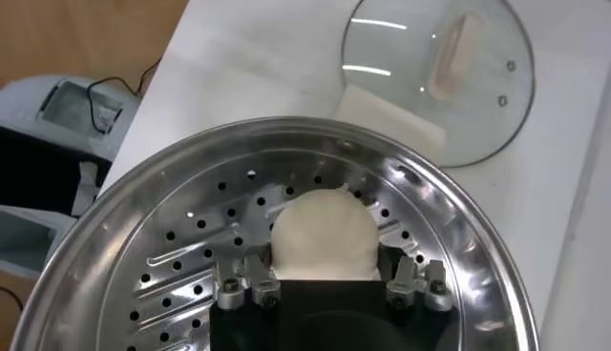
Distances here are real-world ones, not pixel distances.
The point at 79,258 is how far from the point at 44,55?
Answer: 136.1 centimeters
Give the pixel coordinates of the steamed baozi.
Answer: 324,235
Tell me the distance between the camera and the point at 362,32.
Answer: Depth: 42.8 centimeters.
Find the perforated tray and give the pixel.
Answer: 182,267
